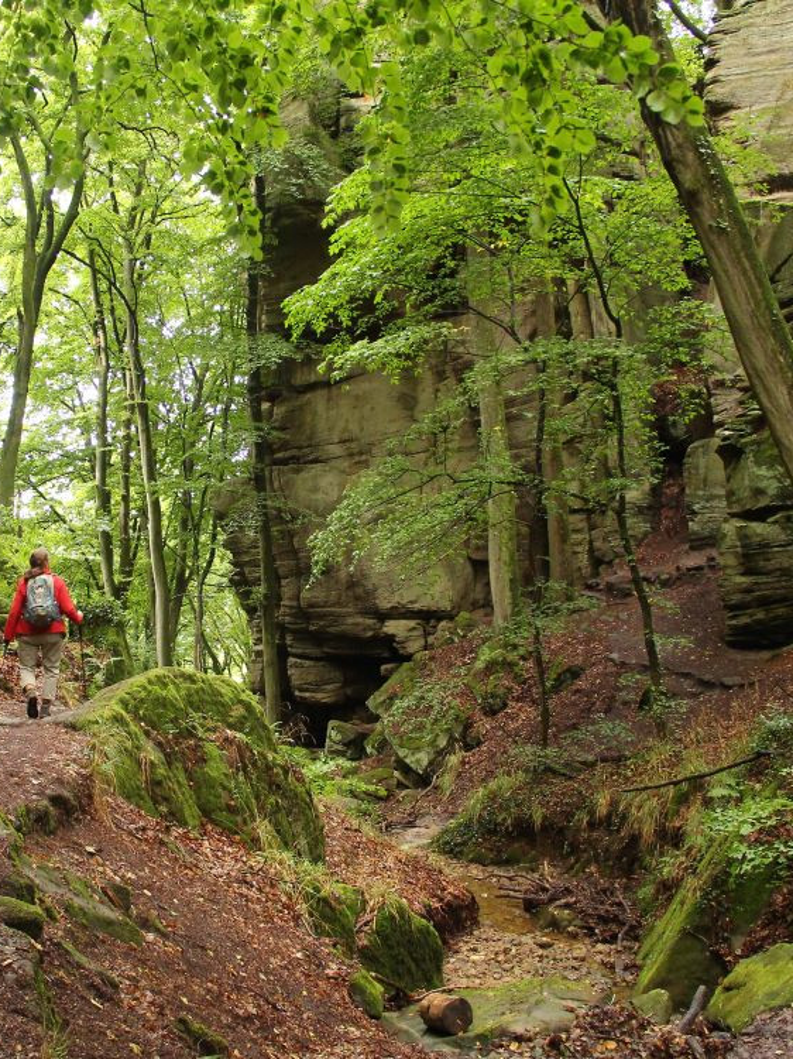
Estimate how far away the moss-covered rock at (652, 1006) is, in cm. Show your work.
Endpoints: (631, 1003), (673, 1003)
Real size ≈ 32.0 cm
Size in the image = 673 - 631 = 42 px
Focal length ≈ 910 px
Distance = focal length × real size / size in the image = 910 × 32.0 / 42 = 693.3 cm
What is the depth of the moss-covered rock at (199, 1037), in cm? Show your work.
Endpoints: (179, 1016), (222, 1058)
Real size ≈ 31.4 cm
Size in the image = √((222 - 179)² + (1058 - 1016)²) = 60 px
Distance = focal length × real size / size in the image = 910 × 31.4 / 60 = 476.2 cm
